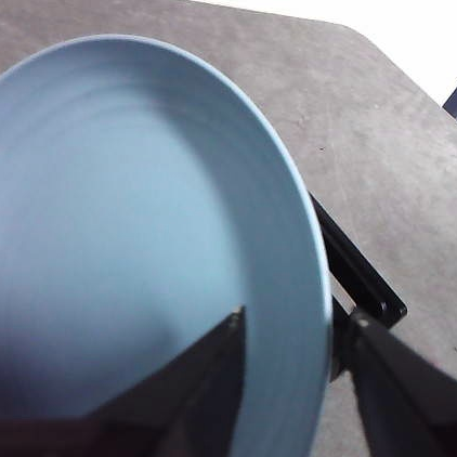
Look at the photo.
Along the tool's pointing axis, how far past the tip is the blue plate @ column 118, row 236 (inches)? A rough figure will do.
2 in in the pointing direction.
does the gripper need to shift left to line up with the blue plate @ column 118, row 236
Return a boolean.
true
